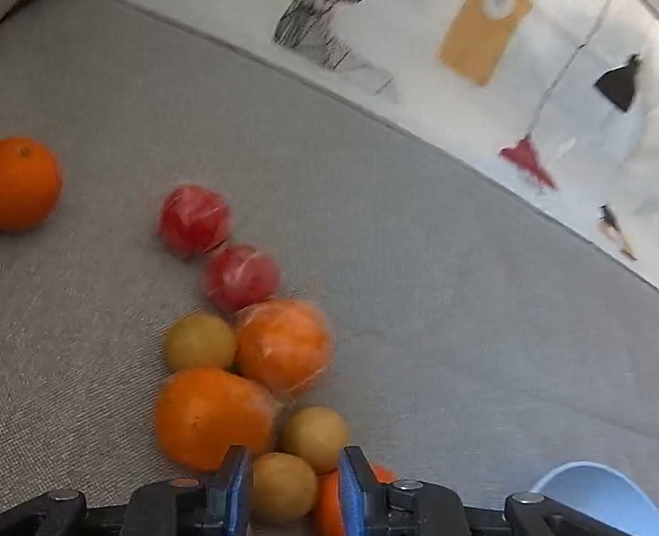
> how far away is the surface at (x=614, y=359) from the camera in this shot
Reply in plain English.
Around 16.2 inches.
> how far away is the surface at (x=346, y=47) from the camera in this shot
Reply in plain English.
Around 18.1 inches.
> how far away is the surface at (x=297, y=208) from the camera in this shot
Reply in plain English.
Around 12.2 inches.
